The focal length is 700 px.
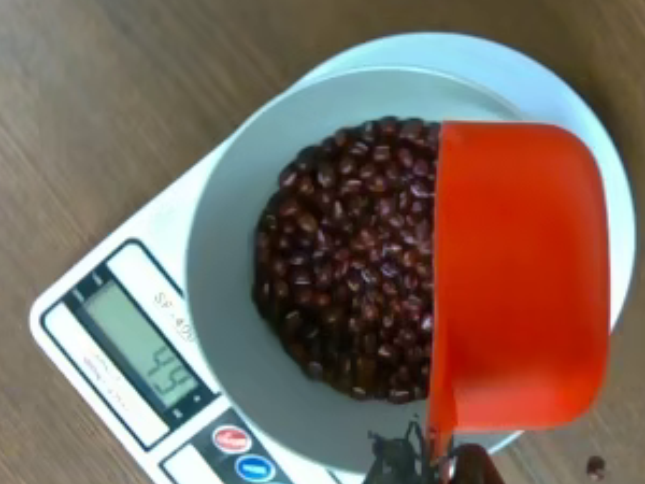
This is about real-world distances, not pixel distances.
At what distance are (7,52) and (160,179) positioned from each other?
3.13 inches

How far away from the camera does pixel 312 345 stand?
240 millimetres

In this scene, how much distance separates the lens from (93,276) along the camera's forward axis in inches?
11.24

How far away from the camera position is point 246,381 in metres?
0.221

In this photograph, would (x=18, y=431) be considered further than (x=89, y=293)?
Yes

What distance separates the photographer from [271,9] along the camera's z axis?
11.24 inches

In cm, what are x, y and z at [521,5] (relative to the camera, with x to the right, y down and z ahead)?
(8.0, -9.5, 26.9)

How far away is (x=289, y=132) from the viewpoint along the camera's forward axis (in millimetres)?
223

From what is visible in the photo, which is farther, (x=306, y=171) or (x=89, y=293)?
(x=89, y=293)

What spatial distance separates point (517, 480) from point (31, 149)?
0.242 m

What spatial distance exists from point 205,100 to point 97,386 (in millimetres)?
120

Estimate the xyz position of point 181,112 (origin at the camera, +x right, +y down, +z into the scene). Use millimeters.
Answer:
(-55, -52, 295)

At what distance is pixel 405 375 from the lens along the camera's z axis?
238 millimetres

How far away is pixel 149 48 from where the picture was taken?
0.295 meters

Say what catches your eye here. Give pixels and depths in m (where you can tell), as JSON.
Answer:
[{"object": "orange scoop", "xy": [514, 276]}, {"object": "white bowl", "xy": [222, 224], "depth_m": 0.223}]

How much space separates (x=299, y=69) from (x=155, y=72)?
0.191 ft

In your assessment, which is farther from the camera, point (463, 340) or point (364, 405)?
point (364, 405)

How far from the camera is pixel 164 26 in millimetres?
293
